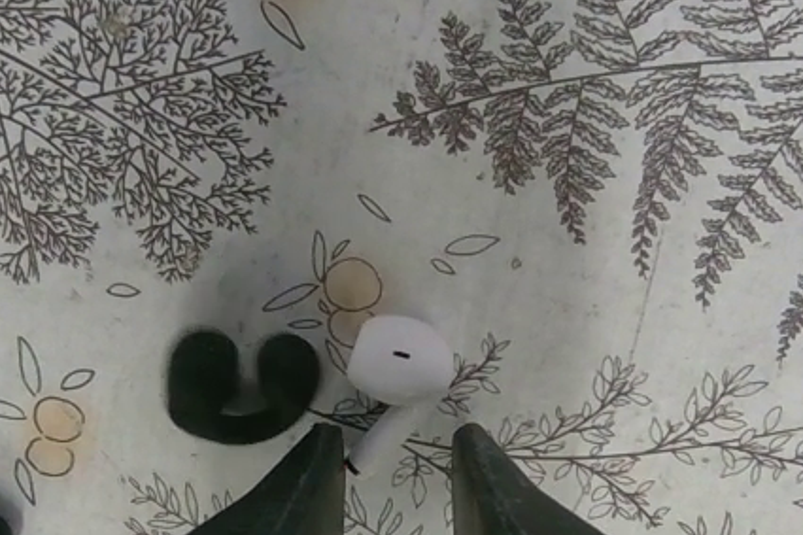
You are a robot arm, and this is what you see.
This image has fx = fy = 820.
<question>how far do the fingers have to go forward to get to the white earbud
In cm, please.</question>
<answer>~1.1 cm</answer>
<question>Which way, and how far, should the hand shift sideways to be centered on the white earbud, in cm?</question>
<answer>0.1 cm right</answer>
